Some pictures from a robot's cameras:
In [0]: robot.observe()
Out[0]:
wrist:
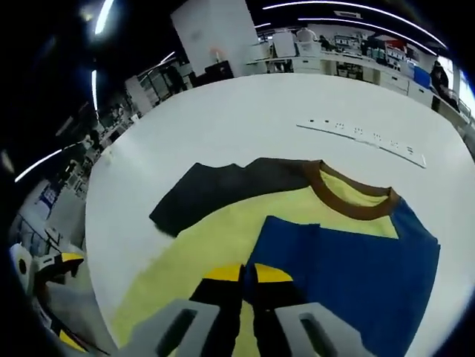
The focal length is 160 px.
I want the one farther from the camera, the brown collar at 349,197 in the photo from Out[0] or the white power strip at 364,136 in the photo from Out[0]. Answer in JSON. {"estimate": "white power strip"}
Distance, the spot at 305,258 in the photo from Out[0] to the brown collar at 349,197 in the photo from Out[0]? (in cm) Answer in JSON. {"estimate_cm": 9.3}
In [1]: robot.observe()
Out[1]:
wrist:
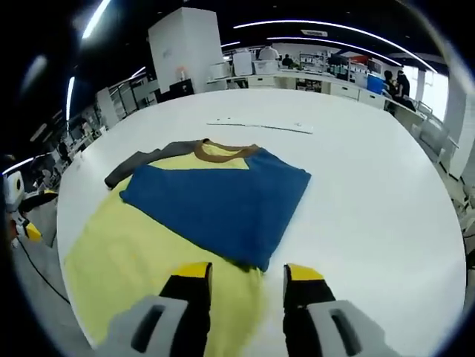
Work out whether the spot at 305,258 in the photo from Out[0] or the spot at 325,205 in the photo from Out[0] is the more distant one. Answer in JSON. {"estimate": "spot at 325,205 in the photo from Out[0]"}
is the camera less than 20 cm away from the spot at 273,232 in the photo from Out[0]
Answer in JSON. {"estimate": true}
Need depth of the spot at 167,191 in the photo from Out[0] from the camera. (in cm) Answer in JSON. {"estimate_cm": 27.7}
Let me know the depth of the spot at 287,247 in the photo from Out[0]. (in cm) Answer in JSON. {"estimate_cm": 15.2}
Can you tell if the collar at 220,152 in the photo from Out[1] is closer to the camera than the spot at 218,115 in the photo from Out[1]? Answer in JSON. {"estimate": true}
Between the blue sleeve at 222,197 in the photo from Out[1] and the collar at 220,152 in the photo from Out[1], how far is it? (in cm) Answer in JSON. {"estimate_cm": 11.3}
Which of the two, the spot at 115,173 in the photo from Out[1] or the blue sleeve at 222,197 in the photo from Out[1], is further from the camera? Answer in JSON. {"estimate": "spot at 115,173 in the photo from Out[1]"}
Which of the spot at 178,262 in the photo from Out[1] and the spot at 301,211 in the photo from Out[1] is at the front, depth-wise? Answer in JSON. {"estimate": "spot at 178,262 in the photo from Out[1]"}
